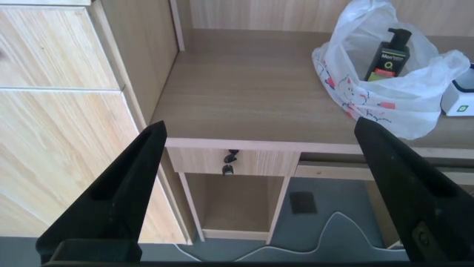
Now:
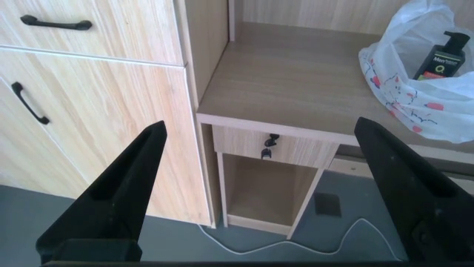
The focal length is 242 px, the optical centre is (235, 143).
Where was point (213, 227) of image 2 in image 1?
[190, 243]
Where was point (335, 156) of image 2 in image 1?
[299, 164]
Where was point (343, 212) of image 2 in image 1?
[318, 208]
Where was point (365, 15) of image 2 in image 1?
[315, 14]
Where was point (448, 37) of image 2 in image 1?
[392, 34]
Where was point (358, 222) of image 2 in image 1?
[334, 216]
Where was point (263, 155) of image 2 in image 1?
[224, 171]
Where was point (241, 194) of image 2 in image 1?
[214, 206]
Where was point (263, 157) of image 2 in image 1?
[225, 173]
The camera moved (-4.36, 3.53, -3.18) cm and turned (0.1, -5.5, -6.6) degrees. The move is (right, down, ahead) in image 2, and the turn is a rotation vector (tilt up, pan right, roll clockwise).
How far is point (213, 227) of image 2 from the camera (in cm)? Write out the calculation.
Match in image 1: (190, 243)
Lens distortion: small
Without the rotation = (190, 243) rotated by (-0.1, 5.5, 6.6) degrees = (203, 238)
Parallax in y = 238 - 227 = 11 px
Pixels from centre = 238 - 143 = 95 px
Depth = (focal length * move down - pixels from centre * move ahead) / parallax = (242 * 3.53 - 95 * (-3.18)) / 11 = (854.26 - (-302.1)) / 11 = 1156.36 / 11 = 105.1 cm
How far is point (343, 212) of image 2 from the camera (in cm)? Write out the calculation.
Match in image 1: (318, 208)
Lens distortion: small
Without the rotation = (318, 208) rotated by (-0.1, 5.5, 6.6) degrees = (336, 222)
Parallax in y = 222 - 212 = 10 px
Pixels from centre = 222 - 143 = 79 px
Depth = (focal length * move down - pixels from centre * move ahead) / parallax = (242 * 3.53 - 79 * (-3.18)) / 10 = (854.26 - (-251.22)) / 10 = 1105.48 / 10 = 110.5 cm
